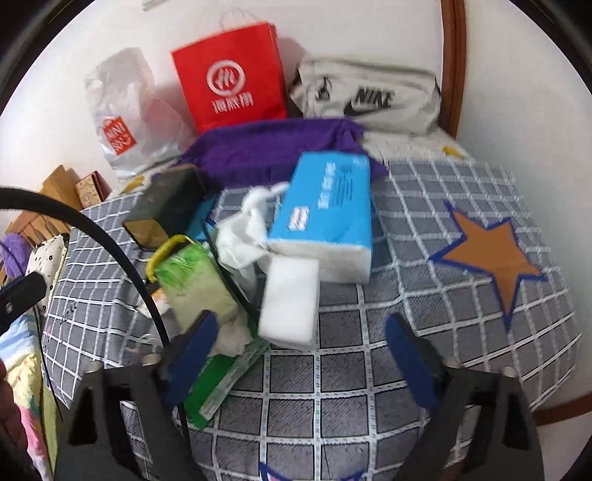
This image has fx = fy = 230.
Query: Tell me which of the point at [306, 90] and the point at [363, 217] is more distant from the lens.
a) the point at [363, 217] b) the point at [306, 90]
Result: b
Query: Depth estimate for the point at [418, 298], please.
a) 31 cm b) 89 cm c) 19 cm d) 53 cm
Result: c
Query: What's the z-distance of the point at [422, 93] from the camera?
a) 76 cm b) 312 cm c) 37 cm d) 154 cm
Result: c
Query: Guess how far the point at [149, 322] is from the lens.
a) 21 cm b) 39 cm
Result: a
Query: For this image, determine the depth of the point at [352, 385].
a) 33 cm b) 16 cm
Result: b
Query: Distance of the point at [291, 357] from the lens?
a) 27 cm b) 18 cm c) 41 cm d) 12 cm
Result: b
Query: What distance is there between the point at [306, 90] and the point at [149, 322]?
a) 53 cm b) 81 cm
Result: a
